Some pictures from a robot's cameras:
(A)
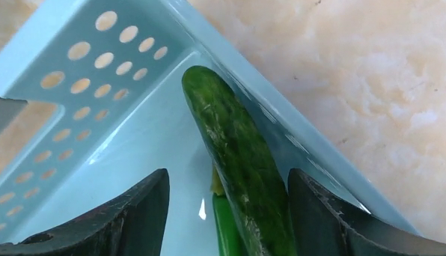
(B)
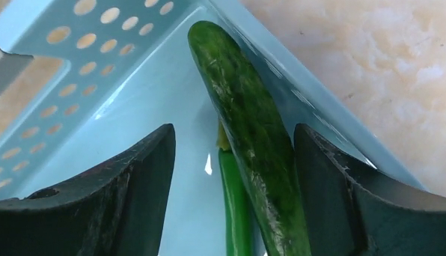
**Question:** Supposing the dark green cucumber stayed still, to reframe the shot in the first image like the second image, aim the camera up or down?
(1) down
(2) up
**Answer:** (1)

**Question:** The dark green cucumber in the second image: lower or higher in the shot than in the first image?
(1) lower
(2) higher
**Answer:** (2)

